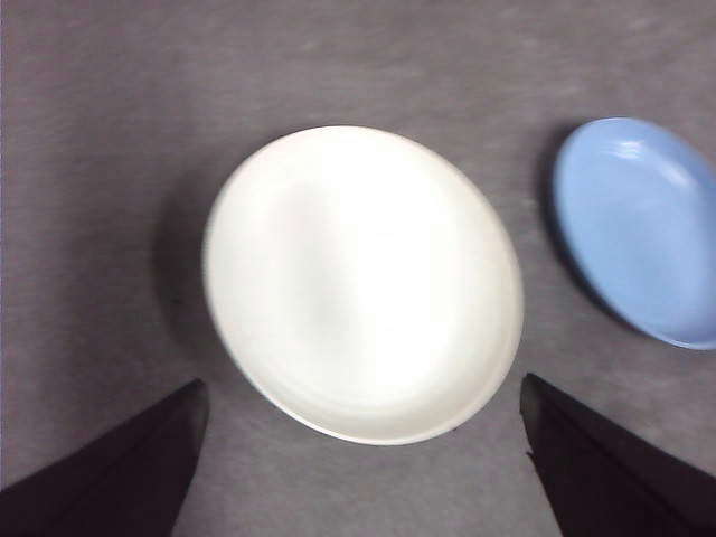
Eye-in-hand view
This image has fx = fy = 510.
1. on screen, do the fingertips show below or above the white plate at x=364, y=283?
below
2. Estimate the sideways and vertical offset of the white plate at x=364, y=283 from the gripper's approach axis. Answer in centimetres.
0.3 centimetres left / 5.5 centimetres down
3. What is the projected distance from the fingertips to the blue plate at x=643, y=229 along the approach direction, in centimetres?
31.5 centimetres
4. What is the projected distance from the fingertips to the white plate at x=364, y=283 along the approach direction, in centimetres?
20.6 centimetres
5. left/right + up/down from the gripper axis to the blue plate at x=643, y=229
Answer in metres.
0.235 metres right / 0.050 metres down
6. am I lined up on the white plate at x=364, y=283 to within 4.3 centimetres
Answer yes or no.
no
